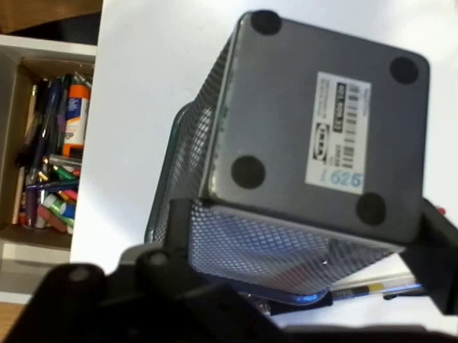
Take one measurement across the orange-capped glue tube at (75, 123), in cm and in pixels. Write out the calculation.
True span ~ 8.7 cm
Edges: (72, 148), (80, 84)
Span in the image = sqrt((80 - 72)**2 + (148 - 84)**2) = 64 px
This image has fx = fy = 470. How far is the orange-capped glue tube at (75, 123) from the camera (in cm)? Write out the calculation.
Depth = focal length * true span / span in the image = 470 * 8.7 / 64 = 63.9 cm
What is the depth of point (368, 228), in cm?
13.3
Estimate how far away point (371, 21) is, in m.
0.305
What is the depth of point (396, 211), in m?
0.136
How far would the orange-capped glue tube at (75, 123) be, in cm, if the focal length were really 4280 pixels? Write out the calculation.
Depth = focal length * true span / span in the image = 4280 * 8.7 / 64 = 581.8 cm
